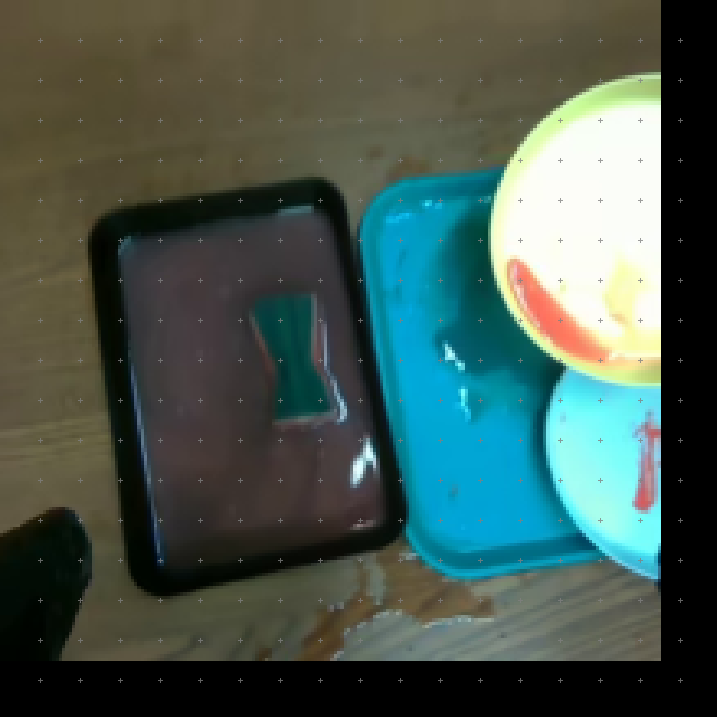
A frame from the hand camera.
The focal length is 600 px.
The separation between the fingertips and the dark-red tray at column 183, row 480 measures 36.6 centimetres.
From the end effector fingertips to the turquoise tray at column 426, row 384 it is 36.2 centimetres.
